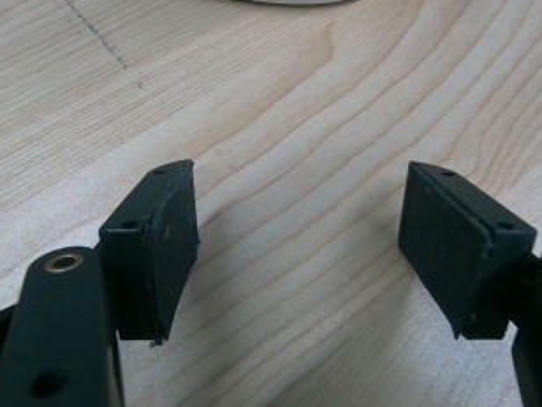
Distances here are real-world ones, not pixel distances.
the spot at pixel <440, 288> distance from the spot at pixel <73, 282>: 68 millimetres
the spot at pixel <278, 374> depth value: 93 millimetres
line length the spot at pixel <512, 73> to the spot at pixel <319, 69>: 70 millimetres
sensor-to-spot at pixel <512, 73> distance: 136 millimetres
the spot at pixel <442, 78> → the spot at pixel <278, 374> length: 113 millimetres
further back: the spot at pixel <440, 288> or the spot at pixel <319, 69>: The spot at pixel <319, 69>
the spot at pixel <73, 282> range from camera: 62 millimetres
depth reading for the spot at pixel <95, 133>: 123 millimetres
